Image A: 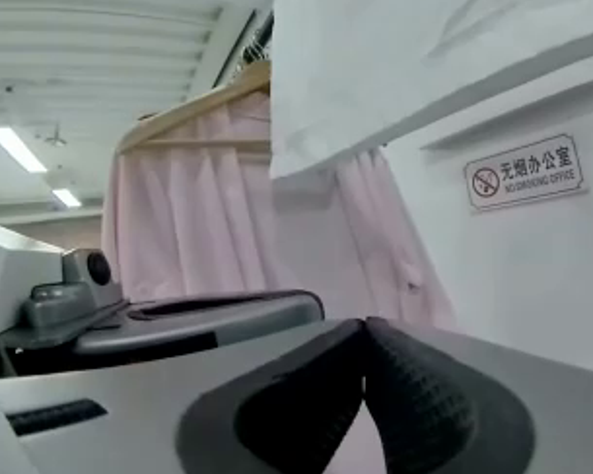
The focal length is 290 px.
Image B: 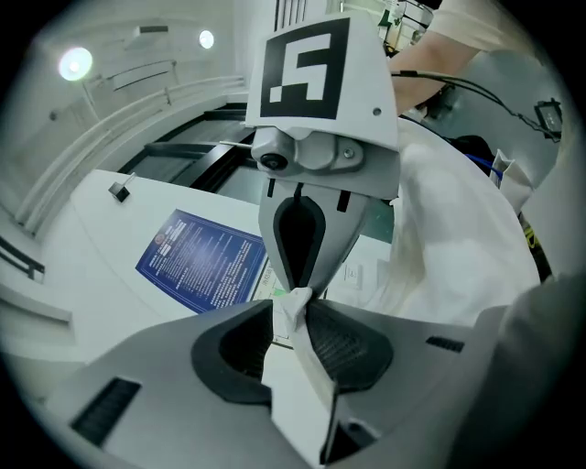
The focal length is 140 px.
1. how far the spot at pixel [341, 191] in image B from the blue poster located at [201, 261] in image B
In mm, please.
469
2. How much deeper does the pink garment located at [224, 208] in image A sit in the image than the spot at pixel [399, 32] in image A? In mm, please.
228
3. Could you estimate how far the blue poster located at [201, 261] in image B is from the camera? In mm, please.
407
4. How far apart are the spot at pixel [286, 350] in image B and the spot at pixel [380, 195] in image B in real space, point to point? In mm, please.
416
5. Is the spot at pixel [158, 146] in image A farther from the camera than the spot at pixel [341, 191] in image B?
yes
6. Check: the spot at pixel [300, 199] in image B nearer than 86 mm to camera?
no
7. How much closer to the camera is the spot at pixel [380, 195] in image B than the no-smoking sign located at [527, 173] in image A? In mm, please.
355
